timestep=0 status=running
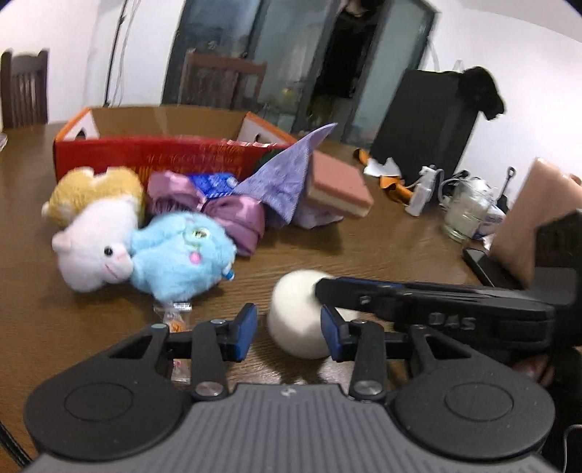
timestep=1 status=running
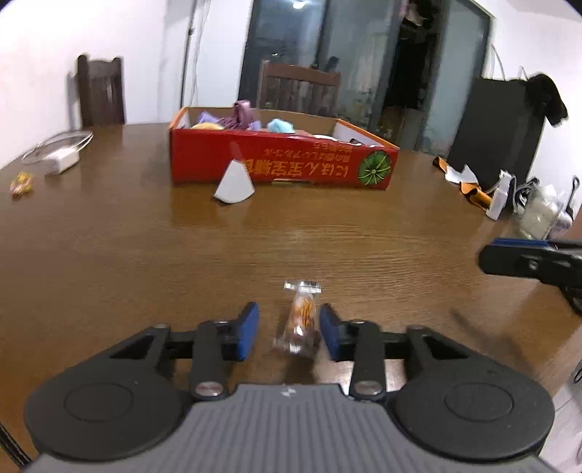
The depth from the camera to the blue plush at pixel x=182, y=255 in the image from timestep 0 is 0.17 m.
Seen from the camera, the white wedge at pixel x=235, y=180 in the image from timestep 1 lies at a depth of 0.28 m.
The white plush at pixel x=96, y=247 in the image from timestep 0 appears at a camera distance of 0.15 m.
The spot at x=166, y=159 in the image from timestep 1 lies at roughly 0.38 m from the camera.
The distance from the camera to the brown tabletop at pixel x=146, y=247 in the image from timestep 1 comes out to 0.21 m.
